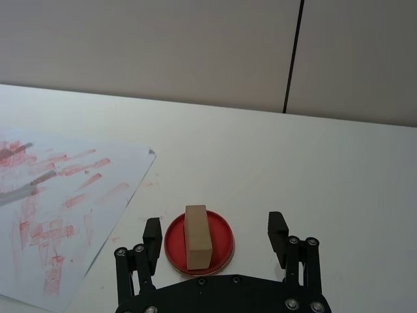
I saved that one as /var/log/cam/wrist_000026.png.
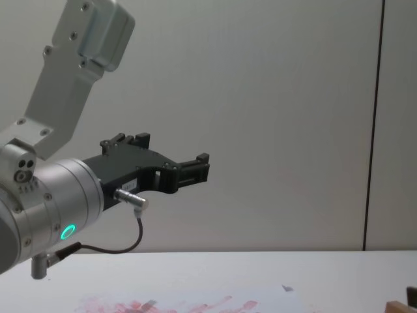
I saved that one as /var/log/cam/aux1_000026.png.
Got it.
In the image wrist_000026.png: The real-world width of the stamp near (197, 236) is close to 0.023 m.
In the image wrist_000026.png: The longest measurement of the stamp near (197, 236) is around 0.055 m.
